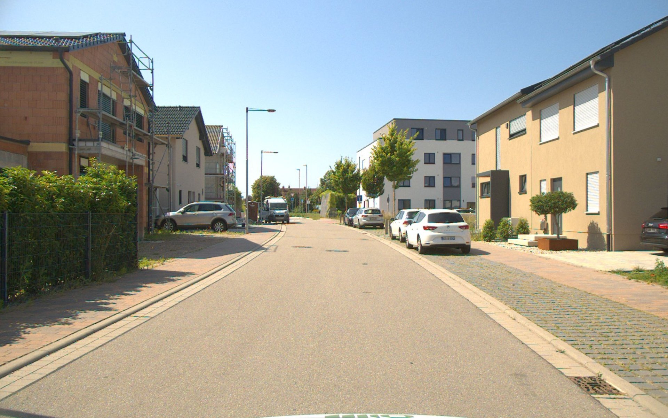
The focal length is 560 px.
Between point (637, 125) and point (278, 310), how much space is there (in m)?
15.0

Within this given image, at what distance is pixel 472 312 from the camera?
861cm

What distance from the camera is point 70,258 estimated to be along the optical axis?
9866 millimetres

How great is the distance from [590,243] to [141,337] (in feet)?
57.0

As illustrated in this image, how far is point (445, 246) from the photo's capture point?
1868 cm

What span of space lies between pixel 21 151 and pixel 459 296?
46.6 feet

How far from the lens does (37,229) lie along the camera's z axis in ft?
29.4

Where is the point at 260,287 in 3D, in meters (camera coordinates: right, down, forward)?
(-1.49, 1.48, 10.60)

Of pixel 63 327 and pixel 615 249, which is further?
pixel 615 249

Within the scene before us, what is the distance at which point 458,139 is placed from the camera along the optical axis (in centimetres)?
7268

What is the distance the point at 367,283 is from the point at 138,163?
1387 cm

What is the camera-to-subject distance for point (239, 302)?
8980 mm

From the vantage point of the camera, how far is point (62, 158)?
17.6 metres

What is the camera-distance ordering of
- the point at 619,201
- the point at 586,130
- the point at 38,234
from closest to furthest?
the point at 38,234, the point at 619,201, the point at 586,130

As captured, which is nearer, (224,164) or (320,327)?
(320,327)

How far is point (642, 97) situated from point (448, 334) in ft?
48.8

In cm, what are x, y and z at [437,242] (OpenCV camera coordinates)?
(325, 116, 1859)

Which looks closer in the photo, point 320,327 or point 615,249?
point 320,327

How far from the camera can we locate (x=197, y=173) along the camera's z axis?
39673 mm

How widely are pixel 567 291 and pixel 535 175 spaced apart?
598 inches

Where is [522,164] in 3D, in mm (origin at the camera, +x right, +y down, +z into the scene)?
(8586, -1849, 26366)

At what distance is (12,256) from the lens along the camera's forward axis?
816 cm

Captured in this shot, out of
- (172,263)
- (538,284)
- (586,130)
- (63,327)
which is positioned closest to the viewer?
(63,327)
